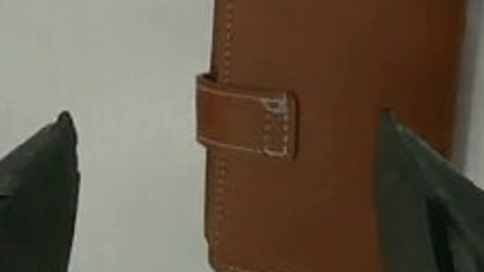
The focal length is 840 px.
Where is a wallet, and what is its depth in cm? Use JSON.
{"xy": [330, 37], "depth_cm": 24.0}
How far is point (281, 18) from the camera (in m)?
0.245
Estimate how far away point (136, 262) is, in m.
0.315
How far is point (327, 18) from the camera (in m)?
0.239
